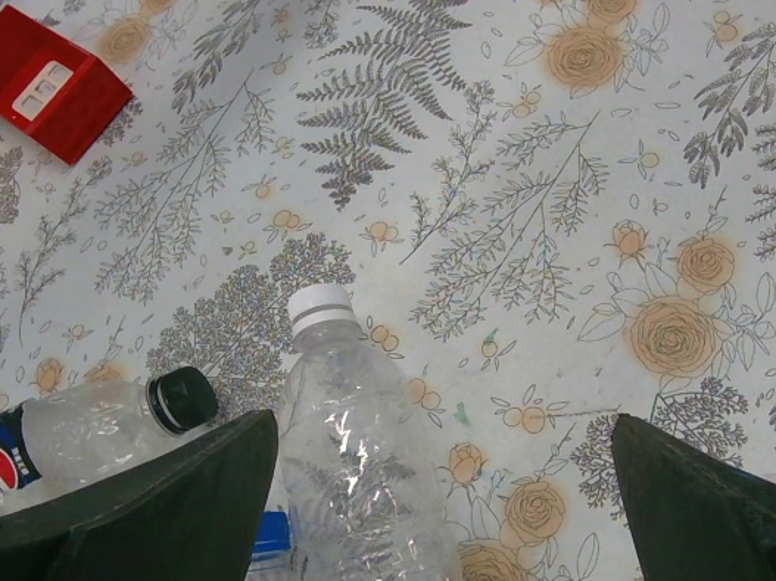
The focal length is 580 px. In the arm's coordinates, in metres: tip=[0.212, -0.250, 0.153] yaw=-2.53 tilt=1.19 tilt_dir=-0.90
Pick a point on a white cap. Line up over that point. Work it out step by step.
White cap: pixel (320, 302)
Spot straight below the gripper: (492, 481)
Offset right in the image: about -0.073 m
Offset up in the image: about 0.076 m
Image right, in the arm's axes = (cos(yaw), sin(yaw)) = (cos(-2.53), sin(-2.53)) = (-0.819, -0.574)
Image up, in the arm's axes = (-sin(yaw), cos(yaw)) = (0.574, -0.819)
Move = offset right * image right + offset up * image up = -0.073 * (-0.819, -0.574) + 0.076 * (0.574, -0.819) = (0.103, -0.020) m
Target = tip + move = (0.212, -0.250) + (0.103, -0.020) = (0.315, -0.270) m
Distance to move = sqrt(0.103^2 + (-0.020)^2) = 0.105 m
Lined up before the move (within 0.02 m)? 0.105 >= 0.02, so no
